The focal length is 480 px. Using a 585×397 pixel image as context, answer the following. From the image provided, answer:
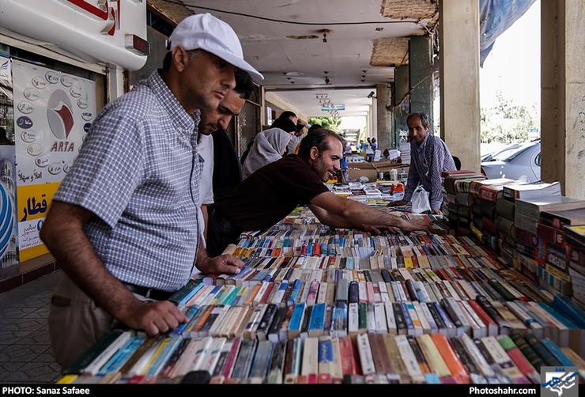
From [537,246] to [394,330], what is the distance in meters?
0.69

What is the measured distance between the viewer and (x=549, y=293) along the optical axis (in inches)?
60.7

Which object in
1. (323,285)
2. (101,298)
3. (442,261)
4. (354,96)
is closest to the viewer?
(101,298)

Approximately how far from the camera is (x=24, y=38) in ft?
13.5

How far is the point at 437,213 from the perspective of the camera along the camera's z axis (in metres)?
3.68

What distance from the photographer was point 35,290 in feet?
14.7

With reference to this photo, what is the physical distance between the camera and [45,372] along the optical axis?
9.82ft

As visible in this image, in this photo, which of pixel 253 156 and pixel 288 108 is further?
pixel 288 108

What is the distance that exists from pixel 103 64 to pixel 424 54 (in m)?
6.51

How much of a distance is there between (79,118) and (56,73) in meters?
0.65

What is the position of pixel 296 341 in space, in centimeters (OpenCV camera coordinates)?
(1, 38, 128)

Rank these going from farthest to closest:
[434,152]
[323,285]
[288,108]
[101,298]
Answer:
[288,108]
[434,152]
[323,285]
[101,298]

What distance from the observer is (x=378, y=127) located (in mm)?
16547

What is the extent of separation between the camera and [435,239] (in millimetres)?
2525

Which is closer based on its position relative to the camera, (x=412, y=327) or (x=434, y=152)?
(x=412, y=327)

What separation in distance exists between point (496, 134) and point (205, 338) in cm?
3230

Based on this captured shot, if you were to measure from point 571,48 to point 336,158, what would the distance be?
1.70 meters

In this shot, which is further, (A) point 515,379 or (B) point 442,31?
(B) point 442,31

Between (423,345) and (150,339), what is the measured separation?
2.38 feet

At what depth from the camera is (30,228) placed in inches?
190

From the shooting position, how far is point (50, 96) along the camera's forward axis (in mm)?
5105

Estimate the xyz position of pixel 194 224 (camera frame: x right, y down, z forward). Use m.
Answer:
(-0.35, 0.09, 1.70)

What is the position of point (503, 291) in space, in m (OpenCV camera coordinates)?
(0.70, 0.31, 1.59)
